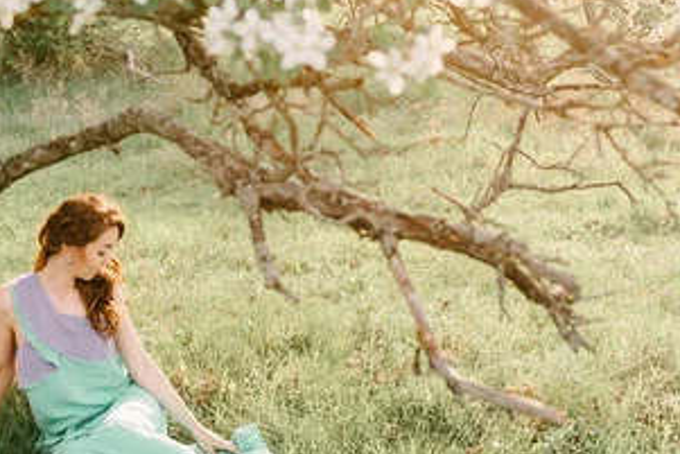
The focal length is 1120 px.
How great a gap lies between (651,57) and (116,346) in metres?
3.47

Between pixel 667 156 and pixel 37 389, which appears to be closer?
pixel 37 389

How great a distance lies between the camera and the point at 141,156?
13.6 m

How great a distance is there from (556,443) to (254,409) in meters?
1.64

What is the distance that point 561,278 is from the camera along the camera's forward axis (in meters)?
3.13

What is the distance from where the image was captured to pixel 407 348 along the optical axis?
22.7 ft

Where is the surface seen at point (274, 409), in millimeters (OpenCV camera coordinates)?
(-354, 987, 6139)

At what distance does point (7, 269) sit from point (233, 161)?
5.84 meters

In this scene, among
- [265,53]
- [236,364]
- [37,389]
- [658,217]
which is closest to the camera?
[265,53]

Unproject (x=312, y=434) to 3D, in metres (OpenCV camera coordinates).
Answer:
(-0.14, 1.07, 5.85)

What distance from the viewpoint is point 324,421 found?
600cm

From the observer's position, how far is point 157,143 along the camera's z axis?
14220mm

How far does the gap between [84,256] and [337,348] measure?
1.82m

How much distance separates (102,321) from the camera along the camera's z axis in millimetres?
5888

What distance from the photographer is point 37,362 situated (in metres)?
5.76

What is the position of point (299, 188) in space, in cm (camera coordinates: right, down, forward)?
(-12, -12, 336)

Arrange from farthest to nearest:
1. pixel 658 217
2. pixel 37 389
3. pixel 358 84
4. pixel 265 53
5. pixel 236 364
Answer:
1. pixel 658 217
2. pixel 236 364
3. pixel 37 389
4. pixel 358 84
5. pixel 265 53

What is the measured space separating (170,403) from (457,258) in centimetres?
360

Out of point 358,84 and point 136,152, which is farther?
point 136,152

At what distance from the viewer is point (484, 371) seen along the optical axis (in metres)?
6.61

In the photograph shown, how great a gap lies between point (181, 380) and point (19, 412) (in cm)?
100

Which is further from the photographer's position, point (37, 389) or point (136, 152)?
point (136, 152)

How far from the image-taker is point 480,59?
492 cm
